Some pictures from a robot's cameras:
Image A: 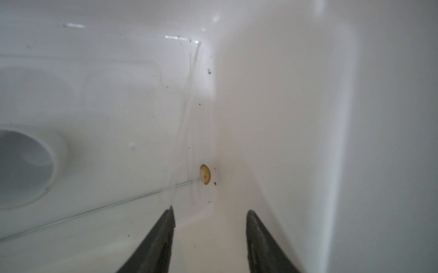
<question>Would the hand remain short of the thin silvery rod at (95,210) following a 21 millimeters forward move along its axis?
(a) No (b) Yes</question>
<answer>(b) Yes</answer>
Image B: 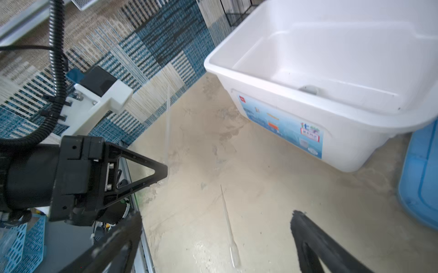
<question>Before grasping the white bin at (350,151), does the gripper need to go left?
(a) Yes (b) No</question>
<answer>(b) No</answer>
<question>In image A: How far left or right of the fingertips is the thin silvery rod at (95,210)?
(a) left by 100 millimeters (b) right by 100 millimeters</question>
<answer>(a) left by 100 millimeters</answer>
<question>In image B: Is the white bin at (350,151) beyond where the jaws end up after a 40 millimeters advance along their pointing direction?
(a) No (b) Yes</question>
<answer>(b) Yes</answer>
